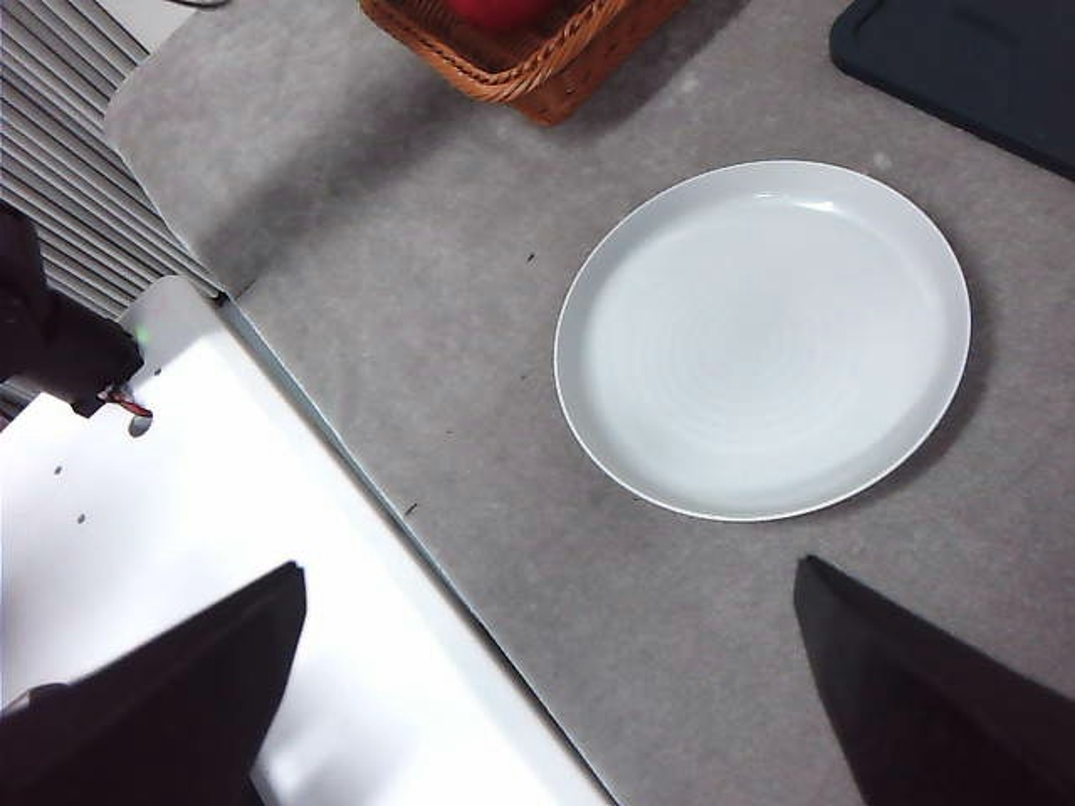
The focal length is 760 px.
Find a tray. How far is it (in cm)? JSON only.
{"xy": [983, 69], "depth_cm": 37.1}
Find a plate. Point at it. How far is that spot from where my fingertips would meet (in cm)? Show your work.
Where the fingertips would meet: pixel (556, 582), depth ≈ 12.3 cm
Plate: pixel (765, 336), depth ≈ 36.1 cm
Forward = object depth - fingertip depth = 36.1 - 12.3 = 23.8 cm
Right of the fingertips ≈ 10.1 cm
Down from the fingertips ≈ -6.0 cm
Straight-line distance = sqrt(forward^2 + right^2 + down^2) = sqrt(23.8^2 + 10.1^2 + (-6.0)^2) = 26.5 cm
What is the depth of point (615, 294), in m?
0.398
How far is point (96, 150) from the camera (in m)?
1.343
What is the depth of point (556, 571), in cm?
35.8
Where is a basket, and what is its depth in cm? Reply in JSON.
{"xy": [538, 57], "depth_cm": 40.7}
